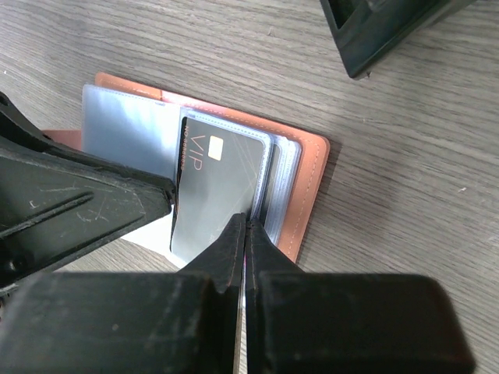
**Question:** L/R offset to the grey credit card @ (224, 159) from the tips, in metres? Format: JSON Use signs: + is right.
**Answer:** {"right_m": -0.011}

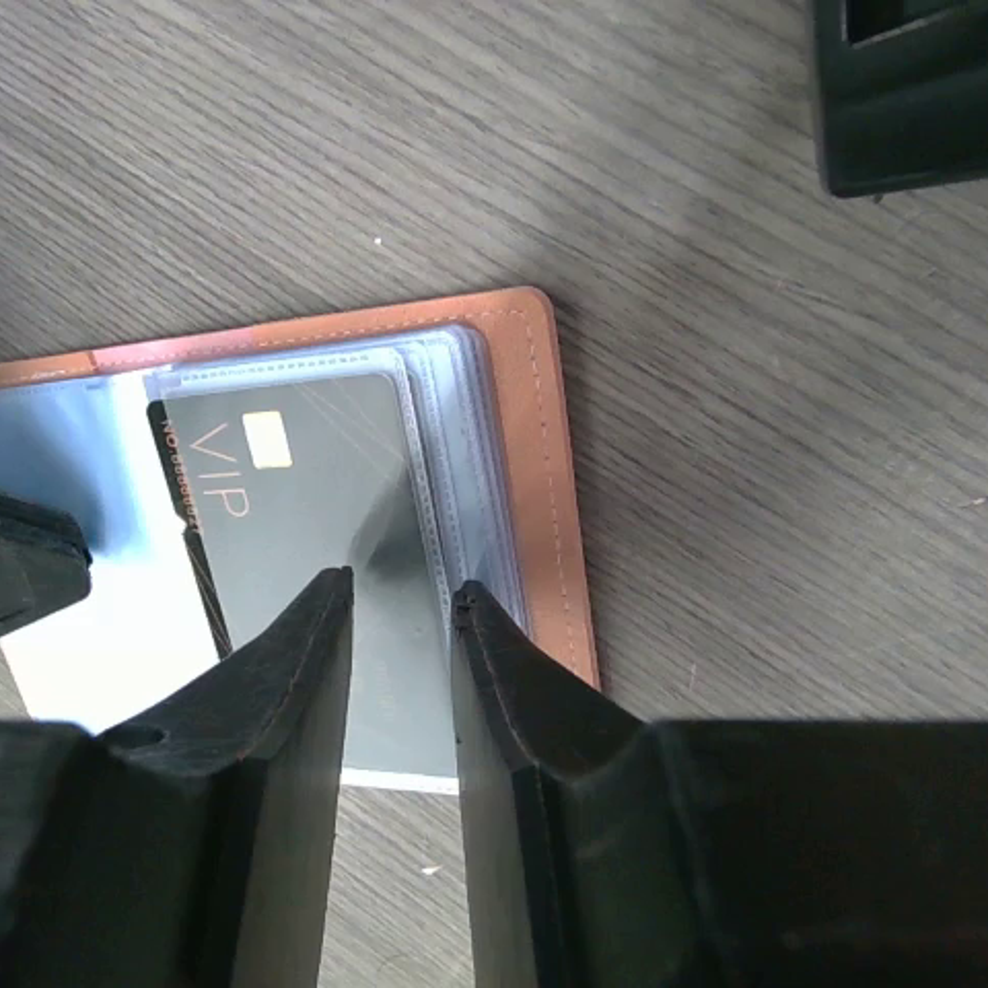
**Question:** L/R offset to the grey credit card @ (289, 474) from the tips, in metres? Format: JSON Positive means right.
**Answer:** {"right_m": -0.021}

